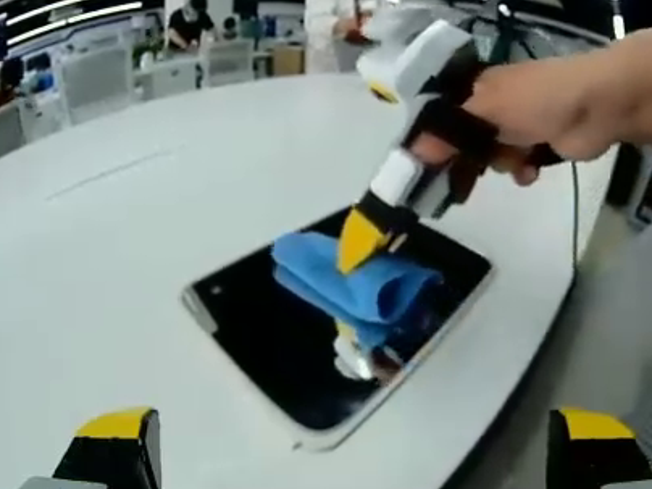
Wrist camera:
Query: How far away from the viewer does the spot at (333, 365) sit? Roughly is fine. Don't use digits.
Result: Eight inches.
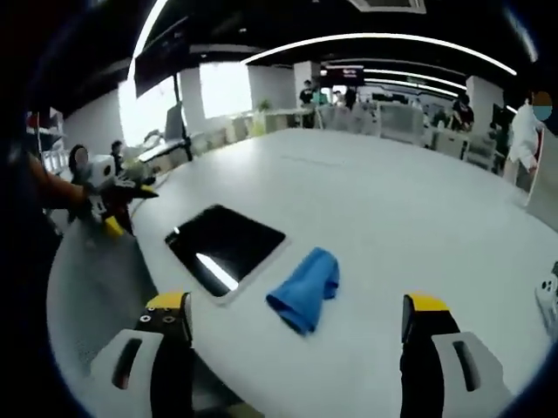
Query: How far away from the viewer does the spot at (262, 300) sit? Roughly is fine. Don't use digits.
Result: Nine inches.
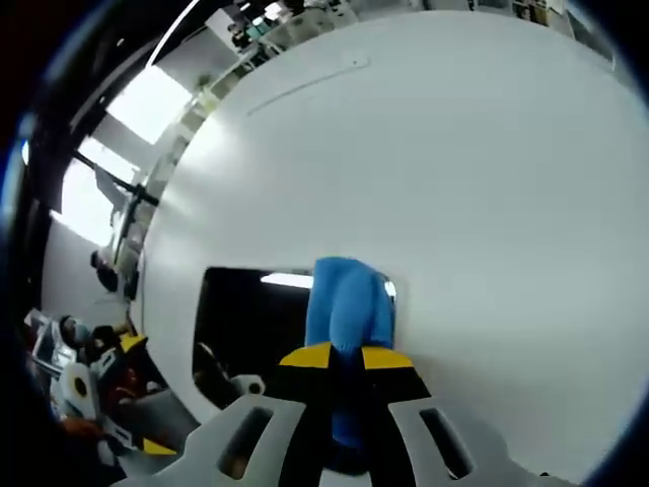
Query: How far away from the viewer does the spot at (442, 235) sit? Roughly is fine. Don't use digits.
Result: Five inches.
